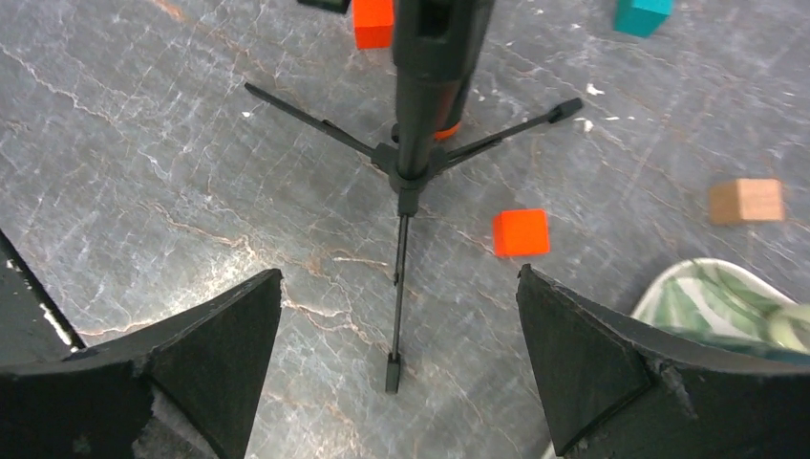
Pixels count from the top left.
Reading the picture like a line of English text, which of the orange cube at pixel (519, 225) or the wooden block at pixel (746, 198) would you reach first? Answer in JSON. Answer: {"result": "the orange cube"}
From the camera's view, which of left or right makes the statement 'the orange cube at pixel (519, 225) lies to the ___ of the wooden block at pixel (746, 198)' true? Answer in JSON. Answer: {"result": "left"}
